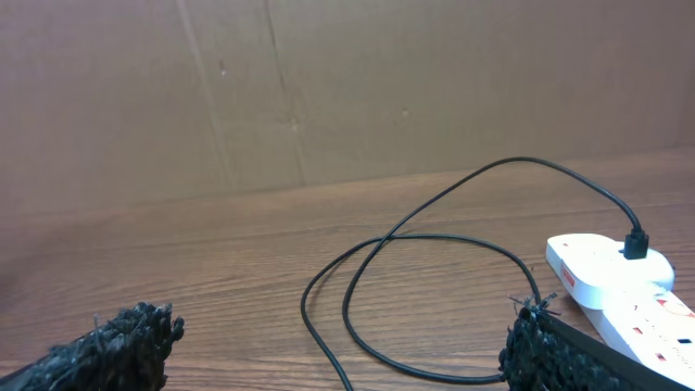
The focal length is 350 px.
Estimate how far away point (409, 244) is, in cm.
43.6
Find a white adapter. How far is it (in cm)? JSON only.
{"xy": [619, 287], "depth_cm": 26.1}
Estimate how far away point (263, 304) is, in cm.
38.2
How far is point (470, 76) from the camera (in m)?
0.548
